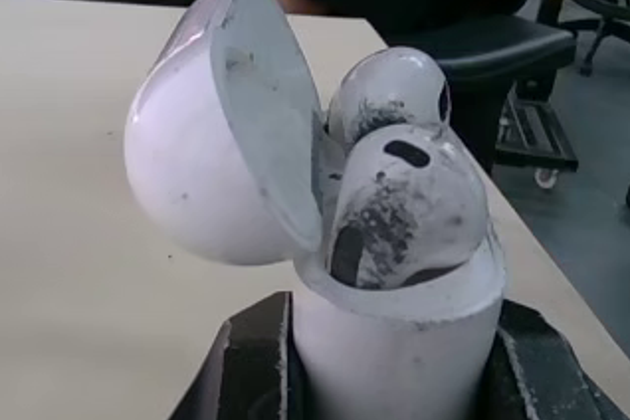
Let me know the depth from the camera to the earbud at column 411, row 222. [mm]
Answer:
66
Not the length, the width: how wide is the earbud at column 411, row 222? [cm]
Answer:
1.4
